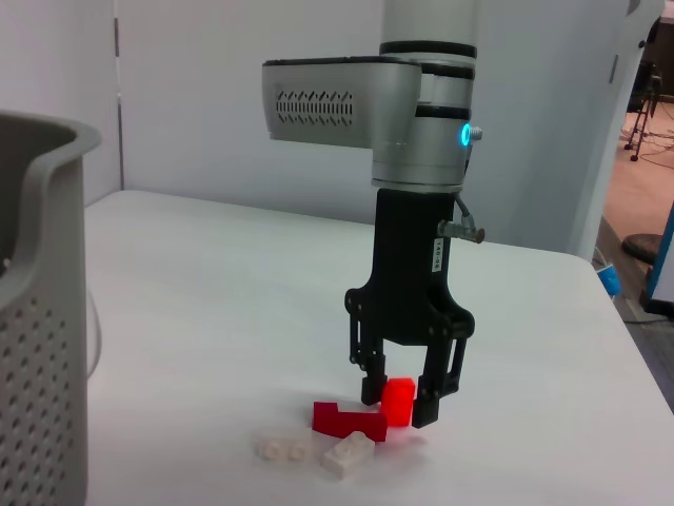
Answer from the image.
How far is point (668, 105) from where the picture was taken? 5720 millimetres
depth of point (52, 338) 264 millimetres
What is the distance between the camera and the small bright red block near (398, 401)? 415 millimetres
